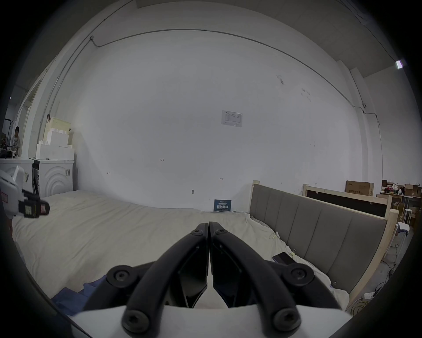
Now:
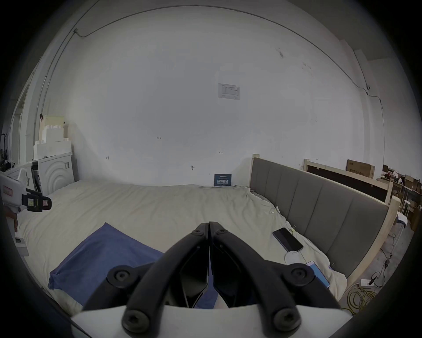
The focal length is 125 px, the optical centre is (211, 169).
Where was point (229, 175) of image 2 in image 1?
[229, 201]
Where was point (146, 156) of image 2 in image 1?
[148, 177]
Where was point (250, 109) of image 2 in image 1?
[251, 137]
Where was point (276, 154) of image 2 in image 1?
[275, 180]
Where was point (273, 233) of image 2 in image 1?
[273, 257]
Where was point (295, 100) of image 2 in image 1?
[294, 127]
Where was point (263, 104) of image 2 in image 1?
[264, 131]
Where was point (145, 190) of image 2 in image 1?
[144, 210]
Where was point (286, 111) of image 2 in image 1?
[286, 137]
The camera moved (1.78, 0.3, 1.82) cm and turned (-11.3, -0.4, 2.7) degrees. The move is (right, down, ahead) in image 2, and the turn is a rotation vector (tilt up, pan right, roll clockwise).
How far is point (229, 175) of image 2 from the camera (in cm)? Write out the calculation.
Match in image 1: (229, 201)
Lens distortion: small
Corrected for the turn = (229, 201) rotated by (11.3, 0.4, -2.7) degrees = (230, 175)
Disparity in x = 230 - 229 = 1 px, too small to triangulate
Depth: about 128.2 cm
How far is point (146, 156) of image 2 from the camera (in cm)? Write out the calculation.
Match in image 1: (148, 177)
Lens distortion: too large to triangulate
Depth: about 114.2 cm
